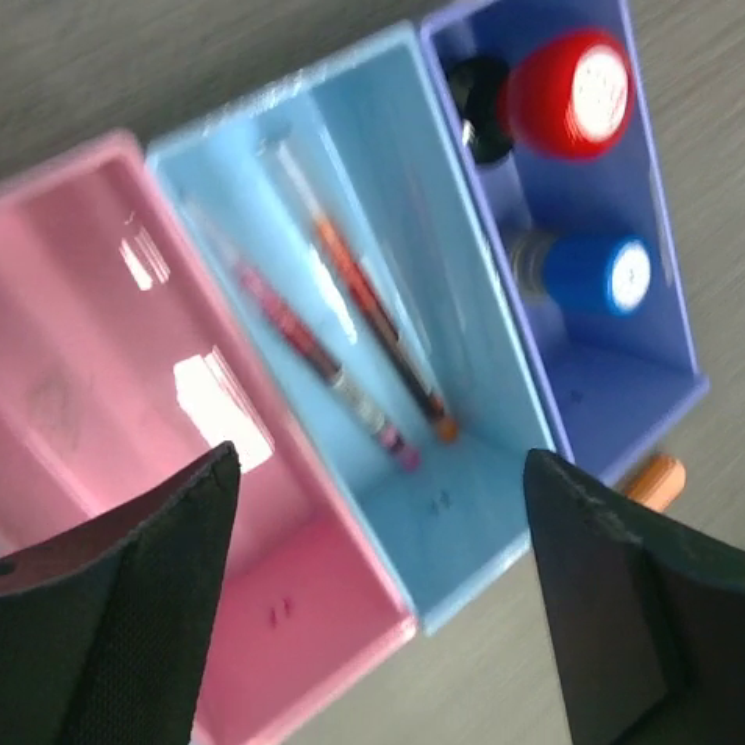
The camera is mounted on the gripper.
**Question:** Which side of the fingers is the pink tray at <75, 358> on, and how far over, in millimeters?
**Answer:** Left by 101 mm

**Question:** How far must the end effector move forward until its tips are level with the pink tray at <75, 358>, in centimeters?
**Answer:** Around 4.9 cm

